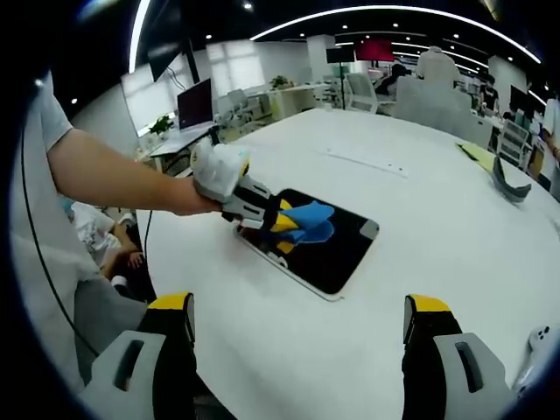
Operator: For this image, determine the depth of pixel (248, 71).
Robot: 12.7 feet
Operator: Which one is less deep in the scene, pixel (233, 62) or pixel (318, 69)?
Robot: pixel (233, 62)
Operator: From the camera's viewpoint, is pixel (184, 86) closer in than pixel (213, 309)?
Robot: no
Operator: Camera distance of pixel (159, 202)?
Robot: 0.7 feet
